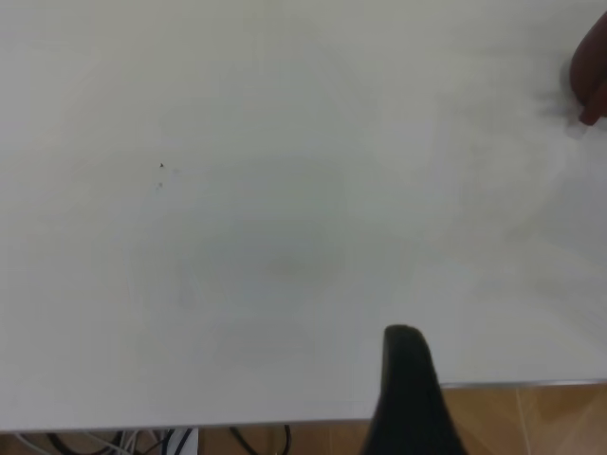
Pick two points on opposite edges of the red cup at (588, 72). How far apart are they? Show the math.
Physical size ≈ 8.1 cm
Edge pixels: (588, 33), (588, 124)
Apparent size = 124 − 33 = 91 px
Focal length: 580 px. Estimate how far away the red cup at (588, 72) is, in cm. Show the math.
Distance from the camera = focal length × physical size ÷ apparent size = 580 × 8.1 ÷ 91 = 51.6 cm
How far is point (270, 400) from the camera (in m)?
0.465
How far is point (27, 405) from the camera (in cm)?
46.5
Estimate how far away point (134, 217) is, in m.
0.523
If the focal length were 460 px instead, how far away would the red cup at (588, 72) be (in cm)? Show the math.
Distance from the camera = focal length × physical size ÷ apparent size = 460 × 8.1 ÷ 91 = 40.9 cm
